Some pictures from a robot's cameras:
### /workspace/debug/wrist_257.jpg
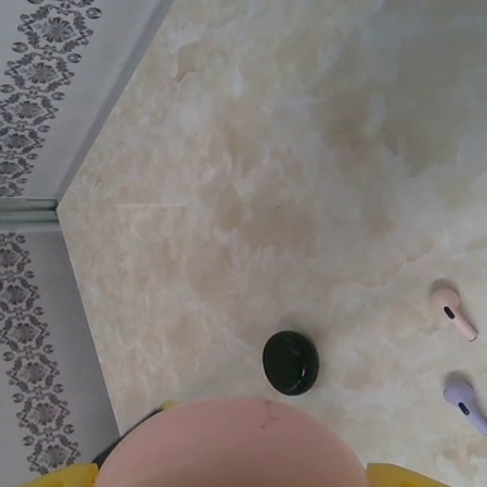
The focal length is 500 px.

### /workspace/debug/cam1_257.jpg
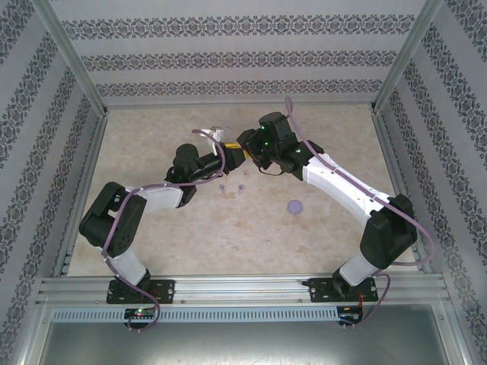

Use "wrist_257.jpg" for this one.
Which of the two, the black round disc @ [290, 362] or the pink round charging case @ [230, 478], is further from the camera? The black round disc.
